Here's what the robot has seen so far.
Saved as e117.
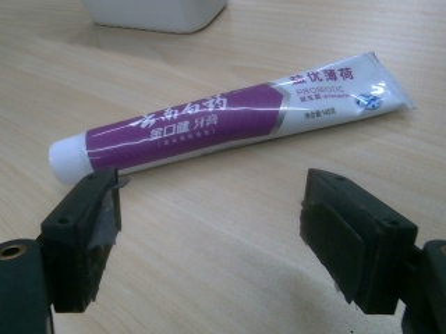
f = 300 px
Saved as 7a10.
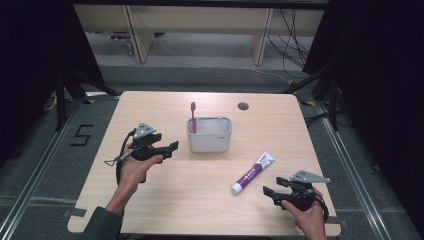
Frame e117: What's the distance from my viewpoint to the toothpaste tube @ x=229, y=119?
161 millimeters
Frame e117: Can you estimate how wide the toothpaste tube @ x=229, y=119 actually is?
29 millimeters
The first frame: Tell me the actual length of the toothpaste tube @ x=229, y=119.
196 millimeters
